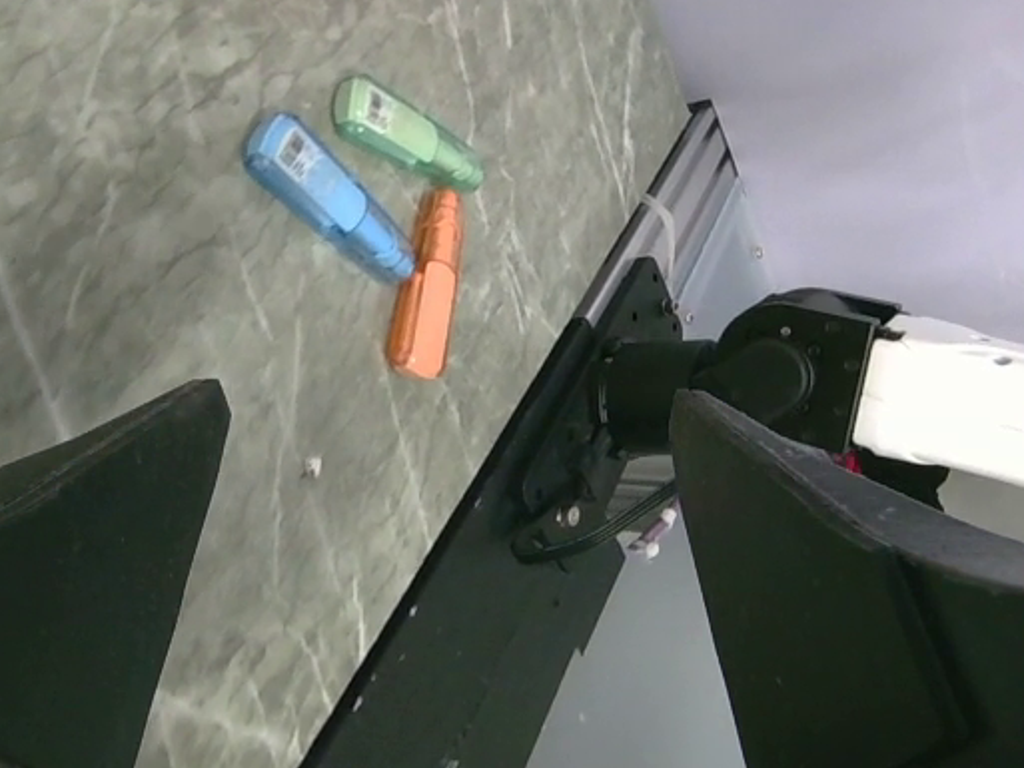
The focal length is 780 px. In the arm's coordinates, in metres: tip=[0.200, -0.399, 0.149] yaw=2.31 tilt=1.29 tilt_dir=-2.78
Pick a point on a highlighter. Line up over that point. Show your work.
Highlighter: pixel (428, 296)
Spot straight below the gripper: (105, 425)
Error right in the picture ≈ 0.122 m
Error up in the picture ≈ 0.062 m
Picture right, in the arm's axes = (cos(yaw), sin(yaw)) = (cos(2.31), sin(2.31)) = (-0.674, 0.739)
Picture up, in the arm's axes = (-sin(yaw), cos(yaw)) = (-0.739, -0.674)
Move = error right · picture right + error up · picture up = 0.122 · (-0.674, 0.739) + 0.062 · (-0.739, -0.674) = (-0.128, 0.048) m
New position = tip + move = (0.200, -0.399) + (-0.128, 0.048) = (0.072, -0.351) m
Length of the move = √((-0.128)² + 0.048²) = 0.137 m
Lined up before moving (within 0.02 m)? 0.137 ≥ 0.02, so no
